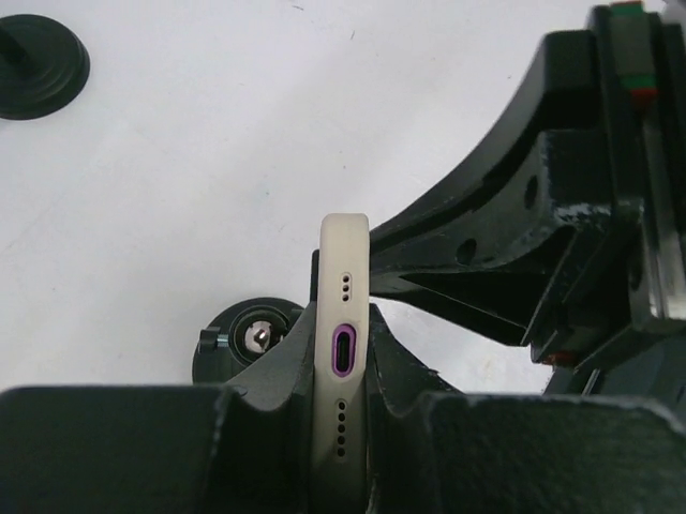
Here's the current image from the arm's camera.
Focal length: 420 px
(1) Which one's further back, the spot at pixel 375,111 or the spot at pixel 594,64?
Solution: the spot at pixel 375,111
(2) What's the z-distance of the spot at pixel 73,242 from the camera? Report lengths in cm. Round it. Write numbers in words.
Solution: thirty-six centimetres
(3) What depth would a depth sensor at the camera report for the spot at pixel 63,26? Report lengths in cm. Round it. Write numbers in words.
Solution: thirty-nine centimetres
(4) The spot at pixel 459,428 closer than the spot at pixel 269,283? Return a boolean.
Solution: true
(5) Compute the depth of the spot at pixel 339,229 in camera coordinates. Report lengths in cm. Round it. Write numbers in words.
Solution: eleven centimetres
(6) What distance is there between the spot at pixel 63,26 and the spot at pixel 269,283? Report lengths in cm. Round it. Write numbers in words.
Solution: thirty-one centimetres
